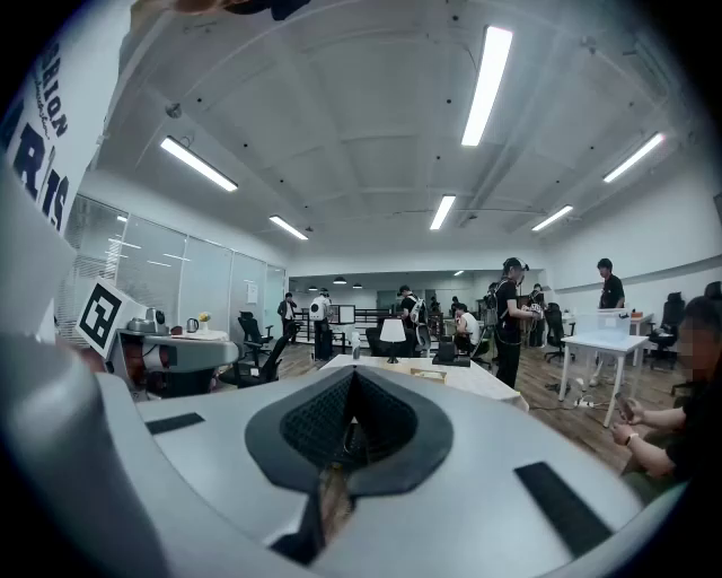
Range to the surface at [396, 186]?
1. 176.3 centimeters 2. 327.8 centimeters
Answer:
2. 327.8 centimeters
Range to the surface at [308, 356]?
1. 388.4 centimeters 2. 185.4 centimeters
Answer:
1. 388.4 centimeters
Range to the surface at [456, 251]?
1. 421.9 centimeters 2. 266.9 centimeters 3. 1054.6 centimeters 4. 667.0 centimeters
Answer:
1. 421.9 centimeters
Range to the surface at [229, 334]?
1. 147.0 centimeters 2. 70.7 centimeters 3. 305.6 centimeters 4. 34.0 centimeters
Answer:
3. 305.6 centimeters
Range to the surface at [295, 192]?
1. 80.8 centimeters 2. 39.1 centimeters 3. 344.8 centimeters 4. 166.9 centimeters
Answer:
3. 344.8 centimeters
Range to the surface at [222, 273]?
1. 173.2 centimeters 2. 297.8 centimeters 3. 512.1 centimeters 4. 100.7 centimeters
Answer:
2. 297.8 centimeters
